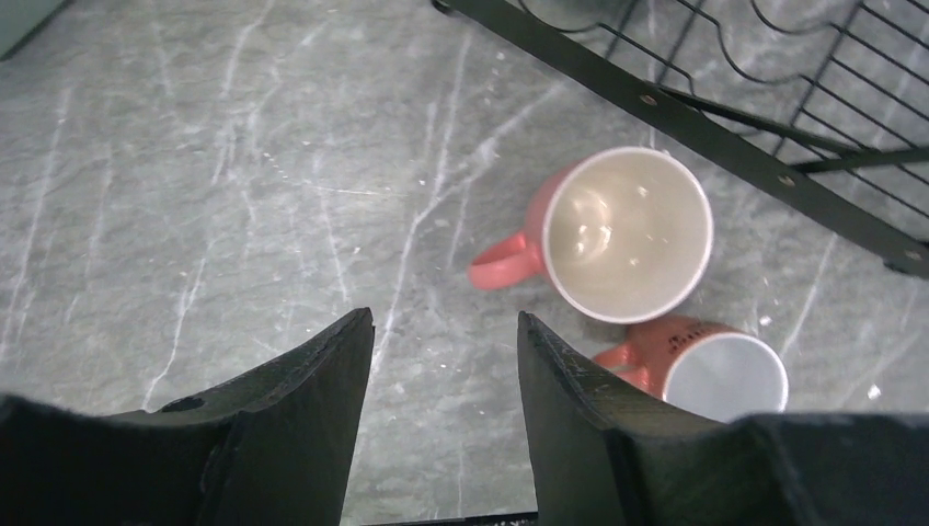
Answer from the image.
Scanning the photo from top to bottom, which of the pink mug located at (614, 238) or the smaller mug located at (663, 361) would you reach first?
The pink mug
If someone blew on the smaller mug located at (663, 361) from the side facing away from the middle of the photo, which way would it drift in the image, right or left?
Left
